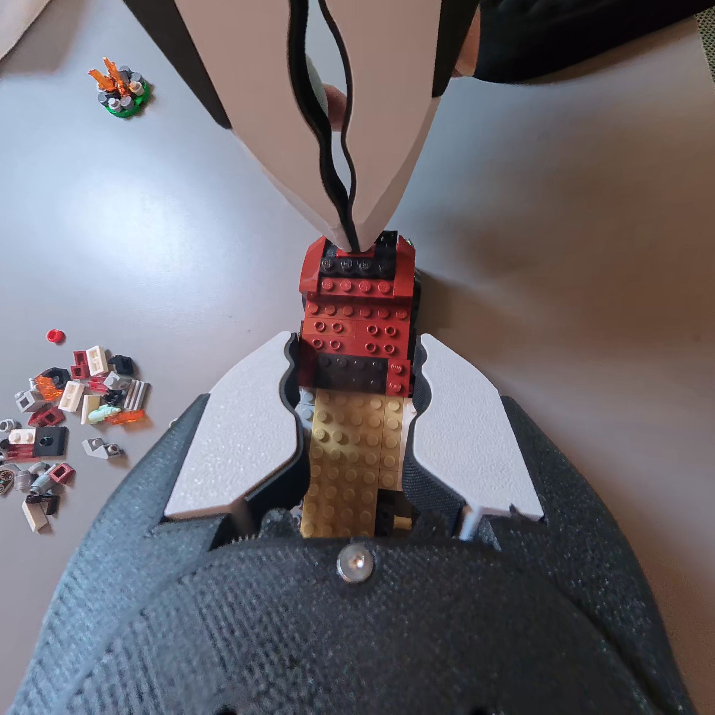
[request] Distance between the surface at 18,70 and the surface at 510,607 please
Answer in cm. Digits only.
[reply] 40.7
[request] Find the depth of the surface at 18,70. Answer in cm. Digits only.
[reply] 22.0
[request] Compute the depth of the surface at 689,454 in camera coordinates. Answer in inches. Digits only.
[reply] 5.3
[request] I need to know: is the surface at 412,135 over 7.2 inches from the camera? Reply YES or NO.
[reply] NO
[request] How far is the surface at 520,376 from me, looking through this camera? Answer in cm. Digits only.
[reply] 14.8
